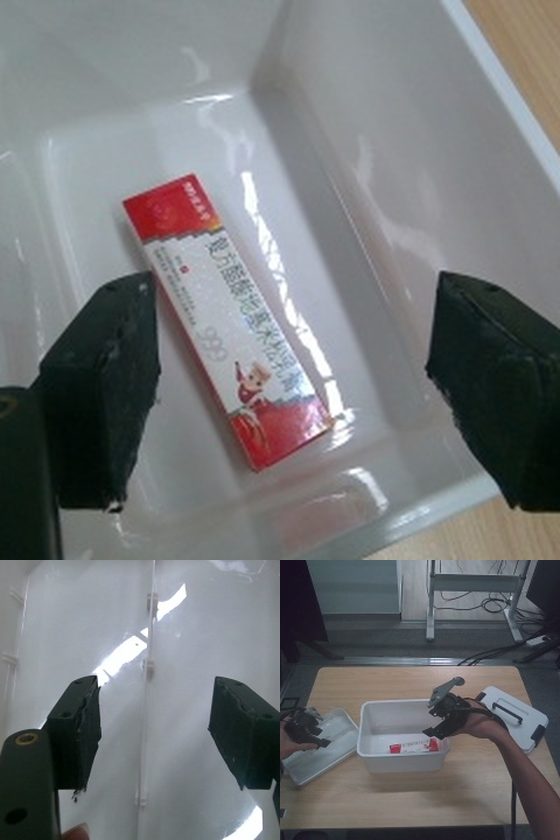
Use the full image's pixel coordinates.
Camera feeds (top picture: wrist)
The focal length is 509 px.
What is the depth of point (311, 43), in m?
0.277
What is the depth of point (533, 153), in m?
0.163
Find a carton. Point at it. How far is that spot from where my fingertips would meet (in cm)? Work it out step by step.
Where the fingertips would meet: at (291, 309), depth ≈ 11.2 cm
Carton: at (232, 318), depth ≈ 23.5 cm
Ahead = object depth - fingertip depth = 23.5 - 11.2 = 12.3 cm
Right of the fingertips ≈ -1.8 cm
Down from the fingertips ≈ 1.2 cm
Distance = √(ahead² + right² + down²) = √(12.3² + (-1.8)² + 1.2²) = 12.5 cm
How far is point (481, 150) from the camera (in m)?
0.184
